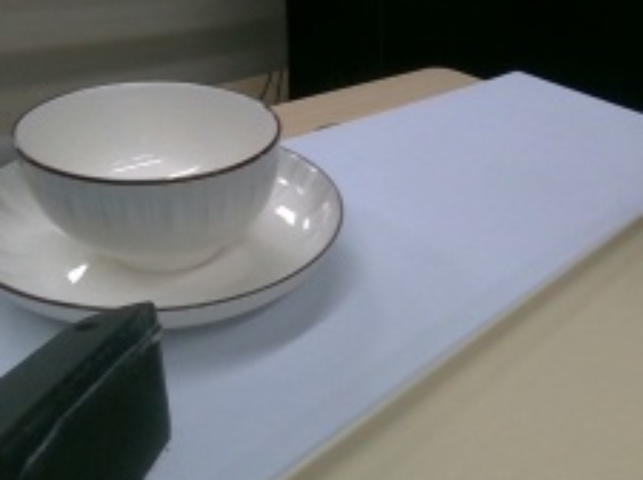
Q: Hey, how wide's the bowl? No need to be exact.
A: ~10 centimetres
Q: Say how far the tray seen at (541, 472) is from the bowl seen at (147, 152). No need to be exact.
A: ~25 centimetres
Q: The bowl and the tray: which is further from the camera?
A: the bowl
